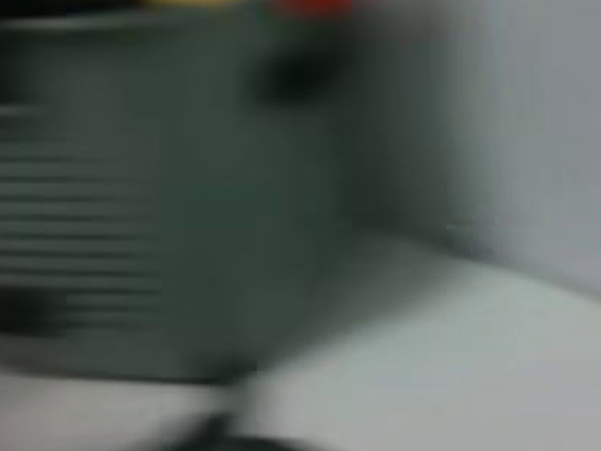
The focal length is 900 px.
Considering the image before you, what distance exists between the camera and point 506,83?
0.483m

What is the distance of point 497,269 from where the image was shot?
0.526 m

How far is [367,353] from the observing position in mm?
449

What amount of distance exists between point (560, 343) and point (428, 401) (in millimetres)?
81

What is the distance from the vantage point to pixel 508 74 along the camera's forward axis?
0.480 metres

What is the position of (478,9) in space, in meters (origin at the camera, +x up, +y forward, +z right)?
(0.118, 0.485, 0.097)

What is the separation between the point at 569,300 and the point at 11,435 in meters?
0.287

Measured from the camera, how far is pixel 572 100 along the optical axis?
45.1 centimetres

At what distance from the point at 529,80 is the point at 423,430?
198mm

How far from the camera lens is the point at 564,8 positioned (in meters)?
0.439

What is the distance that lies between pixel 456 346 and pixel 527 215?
3.83 inches

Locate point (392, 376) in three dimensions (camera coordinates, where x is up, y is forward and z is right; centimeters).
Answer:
(-7.2, 42.9, 4.4)

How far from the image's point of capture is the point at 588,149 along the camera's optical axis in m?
0.453

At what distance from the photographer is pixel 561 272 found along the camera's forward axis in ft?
1.611

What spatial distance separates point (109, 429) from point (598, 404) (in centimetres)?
21.8

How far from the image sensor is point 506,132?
493 millimetres

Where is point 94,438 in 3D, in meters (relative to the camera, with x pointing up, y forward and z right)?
(-0.095, 0.413, -0.091)
